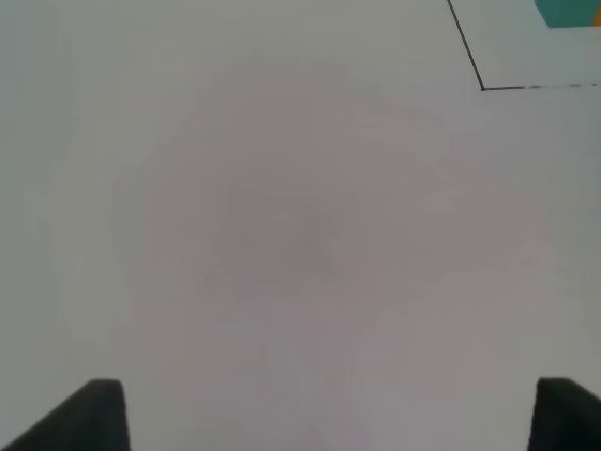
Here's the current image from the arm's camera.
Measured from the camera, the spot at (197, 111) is 19 inches away.
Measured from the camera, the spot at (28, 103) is 19 inches away.
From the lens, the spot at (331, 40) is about 21 inches away.
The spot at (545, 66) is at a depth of 21 inches.
